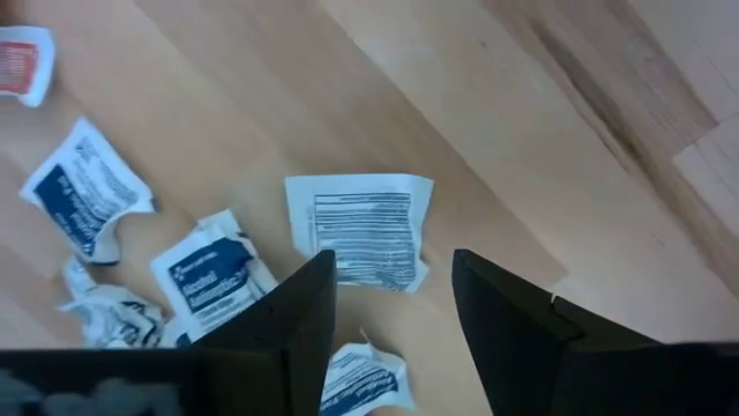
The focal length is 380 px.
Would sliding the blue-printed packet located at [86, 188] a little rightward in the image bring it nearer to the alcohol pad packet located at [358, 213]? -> yes
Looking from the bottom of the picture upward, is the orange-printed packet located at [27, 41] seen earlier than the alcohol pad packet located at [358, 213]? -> no
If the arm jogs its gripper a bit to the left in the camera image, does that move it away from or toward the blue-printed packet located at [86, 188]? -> toward
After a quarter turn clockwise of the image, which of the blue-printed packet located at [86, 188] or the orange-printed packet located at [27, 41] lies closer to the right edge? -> the orange-printed packet
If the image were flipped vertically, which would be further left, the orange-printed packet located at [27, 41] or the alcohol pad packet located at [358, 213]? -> the orange-printed packet
